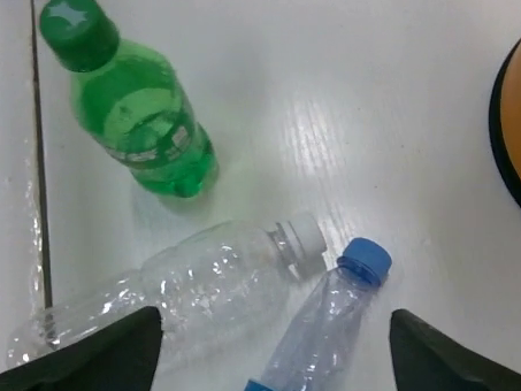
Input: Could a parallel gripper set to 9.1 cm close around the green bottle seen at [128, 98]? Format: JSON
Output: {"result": true}
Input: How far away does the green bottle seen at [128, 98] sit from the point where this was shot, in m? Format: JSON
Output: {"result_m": 0.234}
